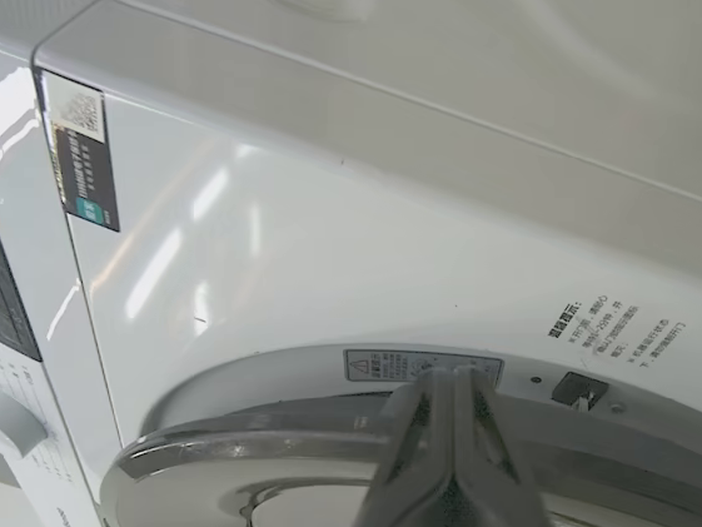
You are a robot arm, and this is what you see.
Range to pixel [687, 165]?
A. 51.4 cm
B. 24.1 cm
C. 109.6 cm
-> B. 24.1 cm
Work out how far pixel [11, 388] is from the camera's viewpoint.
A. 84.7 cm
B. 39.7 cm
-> B. 39.7 cm
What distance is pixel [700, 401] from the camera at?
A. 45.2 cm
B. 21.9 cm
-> B. 21.9 cm
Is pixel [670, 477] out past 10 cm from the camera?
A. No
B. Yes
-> B. Yes
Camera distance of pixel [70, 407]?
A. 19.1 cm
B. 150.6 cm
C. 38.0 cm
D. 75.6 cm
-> C. 38.0 cm
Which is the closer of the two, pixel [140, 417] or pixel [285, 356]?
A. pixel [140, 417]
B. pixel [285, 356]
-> B. pixel [285, 356]
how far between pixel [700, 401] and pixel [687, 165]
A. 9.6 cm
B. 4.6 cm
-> A. 9.6 cm
